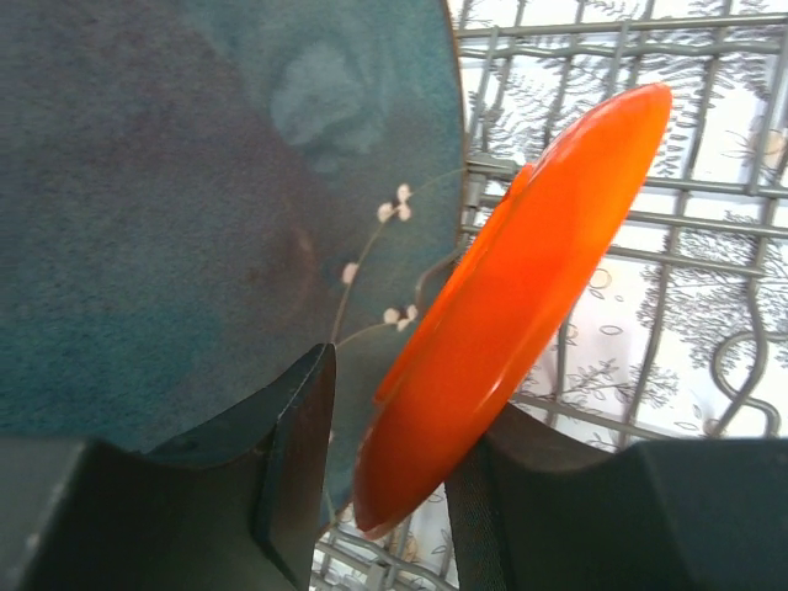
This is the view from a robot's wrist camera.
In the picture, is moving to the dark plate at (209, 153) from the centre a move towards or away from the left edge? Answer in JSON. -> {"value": "towards"}
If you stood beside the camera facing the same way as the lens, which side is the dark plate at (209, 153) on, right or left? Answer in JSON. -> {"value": "left"}
